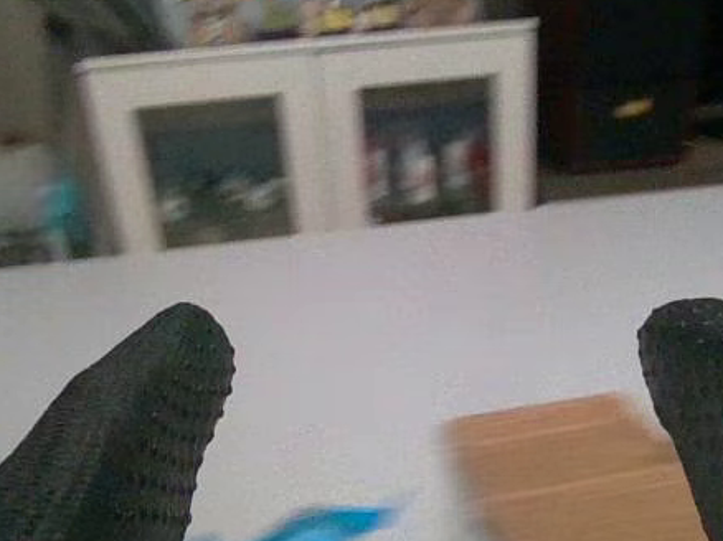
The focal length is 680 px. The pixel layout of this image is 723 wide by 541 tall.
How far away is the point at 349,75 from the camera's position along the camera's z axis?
3.521 feet

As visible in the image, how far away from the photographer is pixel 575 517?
24.3 centimetres

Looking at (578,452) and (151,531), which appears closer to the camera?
(151,531)

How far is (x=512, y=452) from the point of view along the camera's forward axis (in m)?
0.30

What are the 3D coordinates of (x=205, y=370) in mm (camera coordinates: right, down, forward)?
(-22, 14, 95)

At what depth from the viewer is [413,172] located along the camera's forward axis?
1196 millimetres

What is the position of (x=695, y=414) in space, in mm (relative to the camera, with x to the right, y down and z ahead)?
(44, 19, 85)

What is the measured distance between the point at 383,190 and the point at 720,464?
3.729 feet

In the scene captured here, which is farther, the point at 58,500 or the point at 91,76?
the point at 91,76

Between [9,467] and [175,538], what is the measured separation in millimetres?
25

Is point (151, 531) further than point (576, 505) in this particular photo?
No

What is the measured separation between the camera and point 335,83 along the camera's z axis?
3.532 ft

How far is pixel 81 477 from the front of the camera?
6.2cm

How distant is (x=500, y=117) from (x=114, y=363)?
3.638 feet

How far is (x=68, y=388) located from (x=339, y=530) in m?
0.16

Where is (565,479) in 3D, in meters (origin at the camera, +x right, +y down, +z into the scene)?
(0.085, 0.087, 0.274)

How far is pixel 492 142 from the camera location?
45.68 inches

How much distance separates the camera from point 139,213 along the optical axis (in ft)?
3.66

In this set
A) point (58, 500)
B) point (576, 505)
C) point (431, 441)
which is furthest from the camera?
point (431, 441)

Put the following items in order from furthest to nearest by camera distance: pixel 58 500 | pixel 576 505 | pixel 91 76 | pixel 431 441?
pixel 91 76 > pixel 431 441 > pixel 576 505 > pixel 58 500

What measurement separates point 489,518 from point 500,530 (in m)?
0.01

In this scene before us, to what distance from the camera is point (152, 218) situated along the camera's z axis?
3.689 ft
